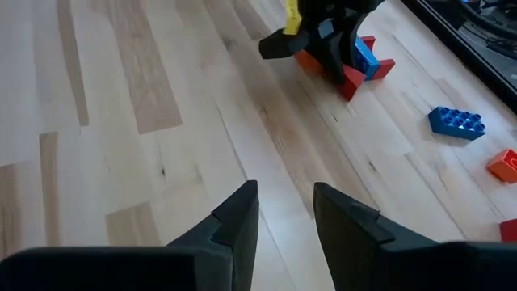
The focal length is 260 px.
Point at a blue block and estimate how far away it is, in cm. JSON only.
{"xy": [456, 124], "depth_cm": 34.6}
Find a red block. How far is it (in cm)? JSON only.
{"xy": [386, 63], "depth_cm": 37.0}
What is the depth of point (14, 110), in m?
0.260
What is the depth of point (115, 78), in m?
0.303
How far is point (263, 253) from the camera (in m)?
0.237
